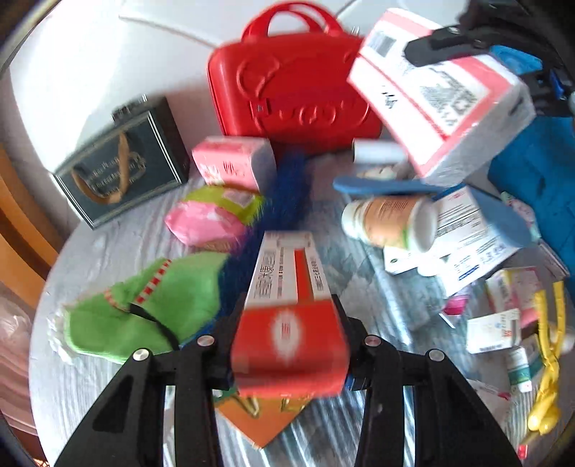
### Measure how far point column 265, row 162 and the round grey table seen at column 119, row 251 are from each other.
30.3 centimeters.

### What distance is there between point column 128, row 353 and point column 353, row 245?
26.4 centimeters.

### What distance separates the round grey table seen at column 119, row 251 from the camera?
31.8 centimeters.

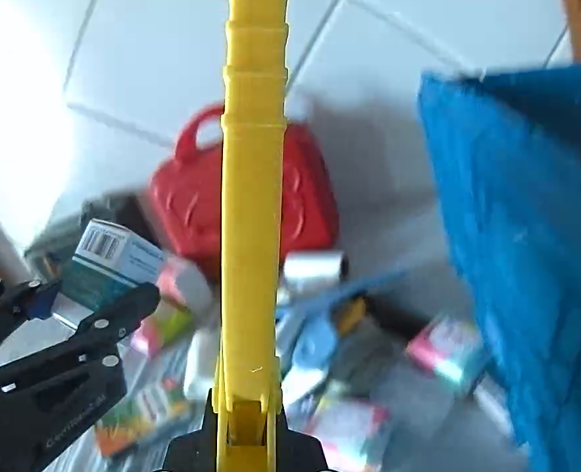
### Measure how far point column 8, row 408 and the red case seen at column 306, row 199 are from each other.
58.7 centimeters.

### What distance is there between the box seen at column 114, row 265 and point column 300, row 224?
50.2 centimeters.

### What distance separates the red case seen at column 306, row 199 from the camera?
66.9 centimeters.

